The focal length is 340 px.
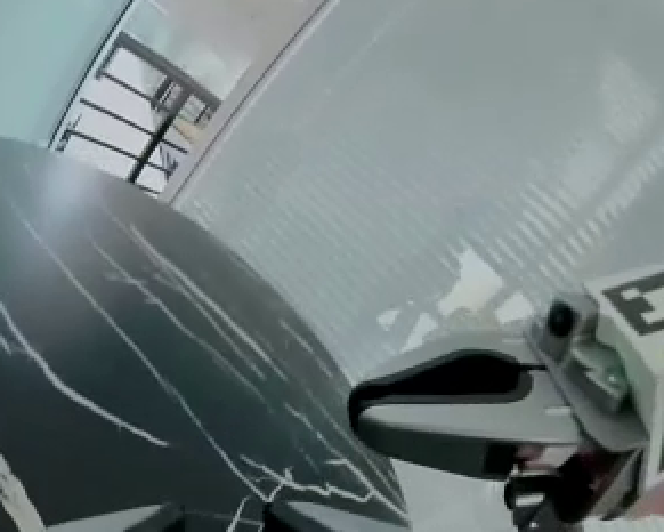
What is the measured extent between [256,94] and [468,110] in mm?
482

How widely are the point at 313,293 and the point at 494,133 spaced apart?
1.523 feet

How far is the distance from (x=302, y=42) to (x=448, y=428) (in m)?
0.926

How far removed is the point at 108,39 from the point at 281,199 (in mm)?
1261

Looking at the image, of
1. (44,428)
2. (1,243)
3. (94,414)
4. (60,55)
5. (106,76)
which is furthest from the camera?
(106,76)

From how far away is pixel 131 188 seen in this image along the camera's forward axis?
540 millimetres

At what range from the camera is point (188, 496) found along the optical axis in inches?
7.32

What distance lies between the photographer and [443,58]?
71.1cm

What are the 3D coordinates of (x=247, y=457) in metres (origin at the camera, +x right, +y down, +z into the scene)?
(-0.067, 0.166, 0.262)

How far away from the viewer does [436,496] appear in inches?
22.75

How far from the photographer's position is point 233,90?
844 mm

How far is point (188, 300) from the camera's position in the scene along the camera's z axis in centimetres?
39.4

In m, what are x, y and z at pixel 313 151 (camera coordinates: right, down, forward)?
(-0.033, -0.249, 0.767)

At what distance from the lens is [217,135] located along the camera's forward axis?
0.840 metres

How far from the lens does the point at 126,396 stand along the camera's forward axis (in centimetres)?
21.2

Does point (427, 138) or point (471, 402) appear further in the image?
point (427, 138)

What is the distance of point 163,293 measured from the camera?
362 mm

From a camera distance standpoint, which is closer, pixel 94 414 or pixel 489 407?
pixel 489 407

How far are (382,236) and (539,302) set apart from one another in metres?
0.304

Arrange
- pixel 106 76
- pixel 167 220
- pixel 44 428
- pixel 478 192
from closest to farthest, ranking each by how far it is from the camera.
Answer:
pixel 44 428
pixel 167 220
pixel 478 192
pixel 106 76

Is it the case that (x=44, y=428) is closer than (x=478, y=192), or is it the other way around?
(x=44, y=428)

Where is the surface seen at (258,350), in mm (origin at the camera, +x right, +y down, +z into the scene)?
(-92, 108, 431)

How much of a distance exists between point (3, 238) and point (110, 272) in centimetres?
11.5
